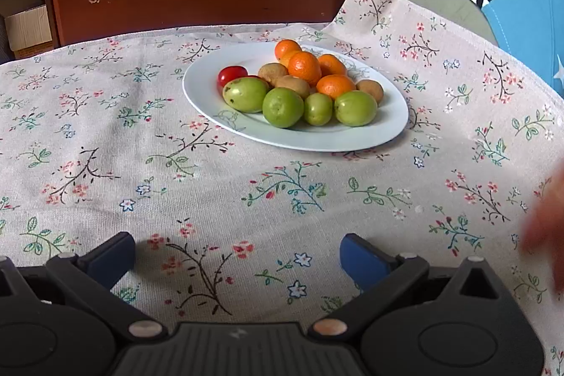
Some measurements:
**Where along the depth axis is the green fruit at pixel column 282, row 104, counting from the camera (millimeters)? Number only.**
213

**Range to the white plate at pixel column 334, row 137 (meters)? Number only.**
0.219

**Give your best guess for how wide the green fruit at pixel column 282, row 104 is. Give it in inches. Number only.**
1.1

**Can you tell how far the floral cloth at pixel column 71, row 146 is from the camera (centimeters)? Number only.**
21.9

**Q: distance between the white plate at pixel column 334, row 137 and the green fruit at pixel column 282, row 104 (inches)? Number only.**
1.8

